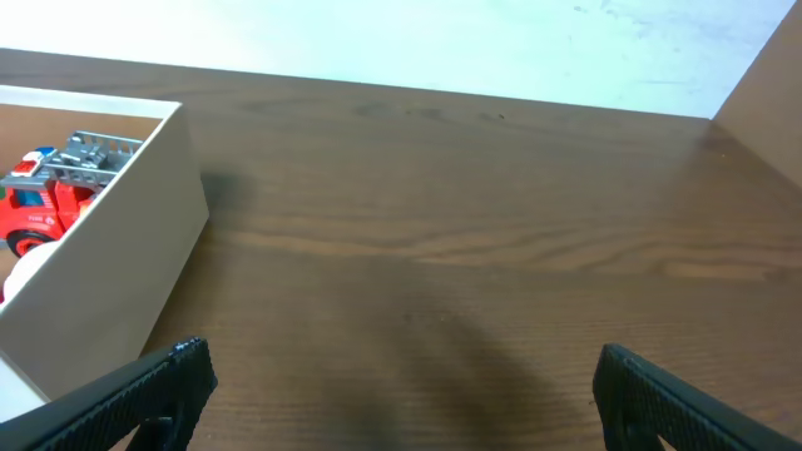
* **forward gap from the jaw tips along the approach axis to the box at (79,317):** 7.9 cm
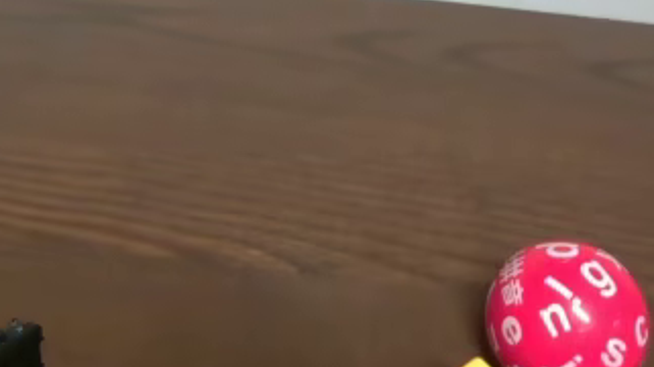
* **forward gap from the jaw tips along the approach axis to the red numbered ball at (567,321):** 11.7 cm
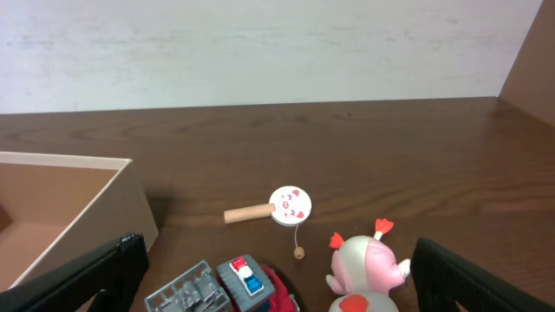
* **forward gap from the jaw tips along the approach axis to the wooden stick at (258,211):** 19.7 cm
